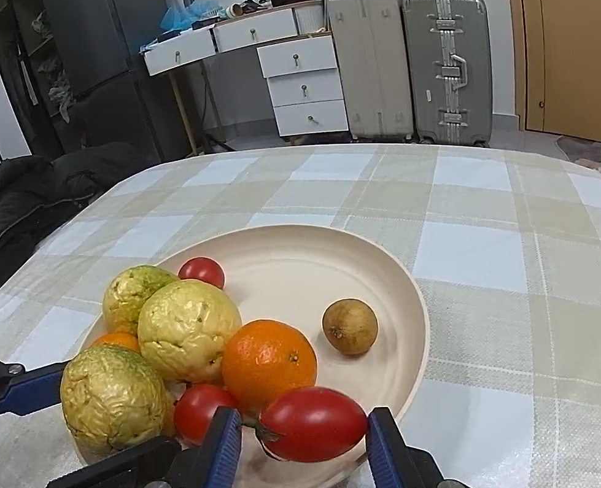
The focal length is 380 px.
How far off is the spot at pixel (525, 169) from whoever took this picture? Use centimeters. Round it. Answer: 35 centimeters
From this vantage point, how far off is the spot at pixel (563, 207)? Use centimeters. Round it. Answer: 28 centimeters
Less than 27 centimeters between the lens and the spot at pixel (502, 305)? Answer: Yep
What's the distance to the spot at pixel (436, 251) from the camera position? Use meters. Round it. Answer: 0.25 meters
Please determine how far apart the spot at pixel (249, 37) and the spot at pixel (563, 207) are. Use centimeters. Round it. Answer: 169 centimeters
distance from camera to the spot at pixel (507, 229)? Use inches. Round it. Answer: 10 inches
